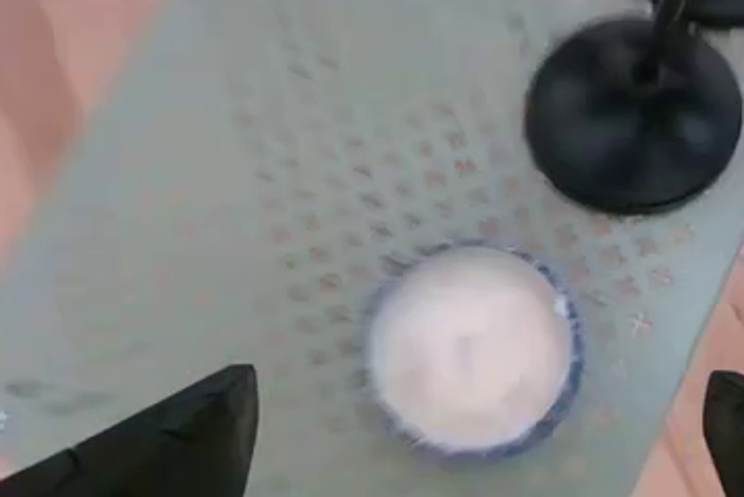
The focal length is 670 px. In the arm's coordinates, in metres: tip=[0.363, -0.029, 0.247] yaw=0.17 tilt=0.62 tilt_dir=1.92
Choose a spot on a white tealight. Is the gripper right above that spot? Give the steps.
White tealight: pixel (470, 350)
Where the gripper would land: (496, 419)
Gap right in the picture ≈ -0.006 m
Gap up in the picture ≈ 0.018 m
Picture right, in the arm's axes = (cos(yaw), sin(yaw)) = (cos(0.17), sin(0.17)) = (0.986, 0.169)
Picture up, in the arm's axes = (-sin(yaw), cos(yaw)) = (-0.169, 0.986)
Move = gap right · picture right + gap up · picture up = -0.006 · (0.986, 0.169) + 0.018 · (-0.169, 0.986) = (-0.009, 0.017) m
Goal = tip + move = (0.363, -0.029) + (-0.009, 0.017) = (0.354, -0.012) m
Length of the move = √((-0.009)² + 0.017²) = 0.019 m
Lined up (within 0.02 m)? 0.019 < 0.02, so yes
